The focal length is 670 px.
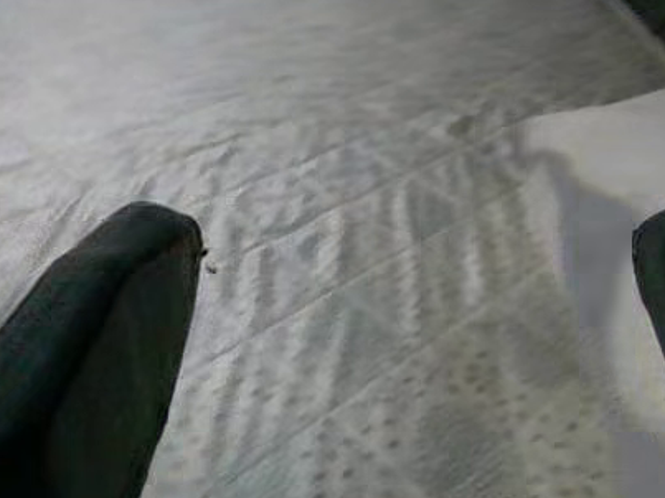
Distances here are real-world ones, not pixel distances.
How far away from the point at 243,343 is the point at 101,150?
1.193ft

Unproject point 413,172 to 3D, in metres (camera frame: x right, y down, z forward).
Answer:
(0.093, -0.087, 0.765)

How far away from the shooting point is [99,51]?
1.03 meters

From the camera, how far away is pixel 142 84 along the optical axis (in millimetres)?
935

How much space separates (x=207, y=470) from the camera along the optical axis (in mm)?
477

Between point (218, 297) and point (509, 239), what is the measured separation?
0.29m

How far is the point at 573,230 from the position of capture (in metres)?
0.56

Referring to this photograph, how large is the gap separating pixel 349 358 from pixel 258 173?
0.945 ft

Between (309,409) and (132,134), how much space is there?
1.526 feet

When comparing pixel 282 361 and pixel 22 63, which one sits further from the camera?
pixel 22 63

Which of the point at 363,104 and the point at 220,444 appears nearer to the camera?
the point at 220,444

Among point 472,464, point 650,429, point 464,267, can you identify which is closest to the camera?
point 650,429

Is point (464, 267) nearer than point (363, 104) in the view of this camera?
Yes

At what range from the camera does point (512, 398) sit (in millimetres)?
525

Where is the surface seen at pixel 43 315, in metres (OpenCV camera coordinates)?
(-0.028, 0.006, 0.069)

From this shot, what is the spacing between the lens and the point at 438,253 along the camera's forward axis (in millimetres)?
653

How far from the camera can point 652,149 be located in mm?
538

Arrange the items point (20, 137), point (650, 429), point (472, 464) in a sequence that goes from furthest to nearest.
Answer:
point (20, 137) > point (472, 464) > point (650, 429)

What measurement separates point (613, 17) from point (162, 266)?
1239 millimetres

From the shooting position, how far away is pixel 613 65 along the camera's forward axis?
3.238ft

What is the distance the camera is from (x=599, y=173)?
0.56 meters

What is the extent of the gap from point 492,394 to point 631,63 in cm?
69.6

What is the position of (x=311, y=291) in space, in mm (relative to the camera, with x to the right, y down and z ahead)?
(-18, 37, 614)
